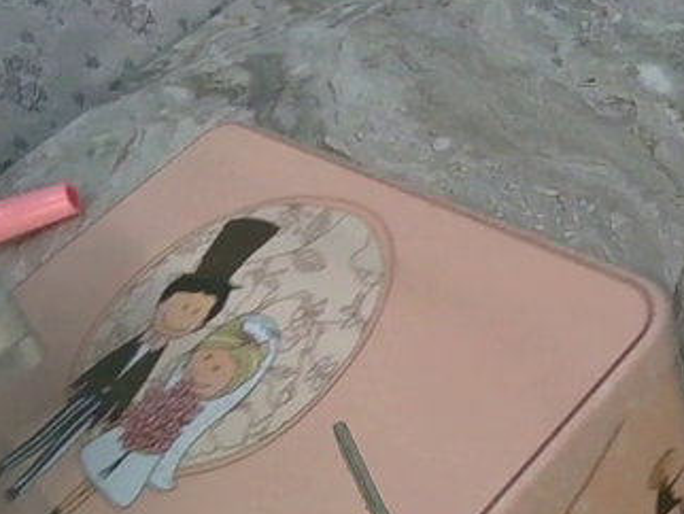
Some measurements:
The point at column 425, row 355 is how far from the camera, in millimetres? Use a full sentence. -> The distance between the lens and the point at column 425, row 355 is 228 millimetres.
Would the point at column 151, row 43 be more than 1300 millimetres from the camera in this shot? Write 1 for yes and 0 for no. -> 0
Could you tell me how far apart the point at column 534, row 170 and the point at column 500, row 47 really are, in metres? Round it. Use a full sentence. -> Measured point to point, the point at column 534, row 170 and the point at column 500, row 47 are 0.13 metres apart.
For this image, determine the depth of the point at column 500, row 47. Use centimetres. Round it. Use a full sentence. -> From the viewpoint of this photo, the point at column 500, row 47 is 49 centimetres away.
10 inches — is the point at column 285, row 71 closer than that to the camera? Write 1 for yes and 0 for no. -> 0
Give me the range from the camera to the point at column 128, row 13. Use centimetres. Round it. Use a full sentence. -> In camera coordinates, the point at column 128, row 13 has a depth of 75 centimetres.
